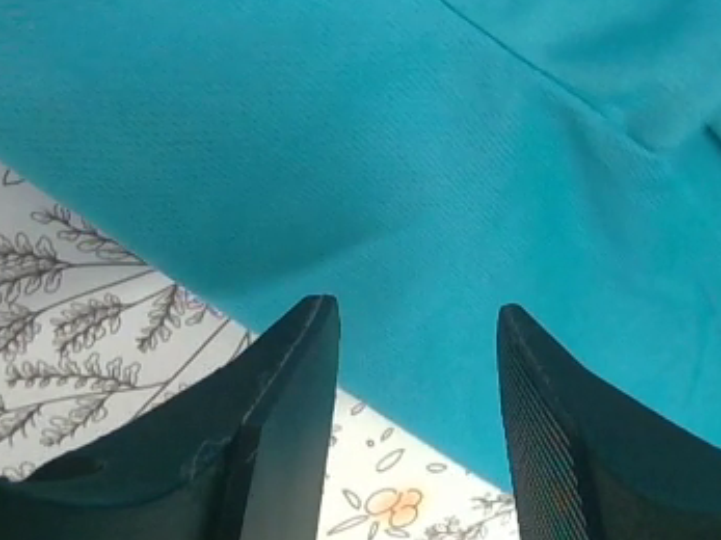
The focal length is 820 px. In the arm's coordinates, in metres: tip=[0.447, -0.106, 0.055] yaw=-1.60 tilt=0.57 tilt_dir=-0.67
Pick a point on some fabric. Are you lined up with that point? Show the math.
Fabric: pixel (431, 23)
Where the gripper would land: (359, 244)
Gap right in the picture: about 0.017 m
Gap up in the picture: about 0.046 m
Picture right, in the arm's axes = (cos(yaw), sin(yaw)) = (cos(-1.60), sin(-1.60)) = (-0.029, -1.000)
Picture up, in the arm's axes = (-sin(yaw), cos(yaw)) = (1.000, -0.029)
Move = gap right * picture right + gap up * picture up = 0.017 * (-0.029, -1.000) + 0.046 * (1.000, -0.029) = (0.046, -0.018) m
New position = tip + move = (0.447, -0.106) + (0.046, -0.018) = (0.493, -0.124) m
Distance to move = sqrt(0.046^2 + (-0.018)^2) = 0.049 m
Lined up (within 0.02 m)? 0.049 >= 0.02, so no
